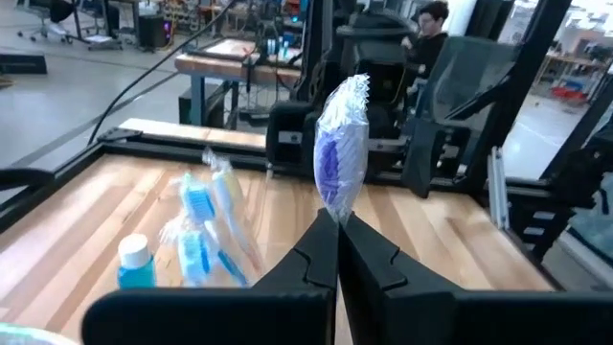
### What's the distance from my viewpoint to the point at (x=87, y=131)? Say it as you would aloud.
two hundred fifty-nine centimetres

### How far into the scene is the wrapped purple toothbrush at pixel (x=341, y=149), counting from the camera? Say it as you would aloud.
ten centimetres

### How far into the scene is the point at (x=596, y=72), counting from the camera? Say it as you would aloud.
four hundred thirty-seven centimetres

### From the camera's point of view, how much farther is the point at (x=526, y=179) than the point at (x=215, y=314)? Say it as you would aloud.
sixty-eight centimetres

### What's the camera depth reading for the point at (x=256, y=161)? Say it as you would aloud.
sixty-one centimetres

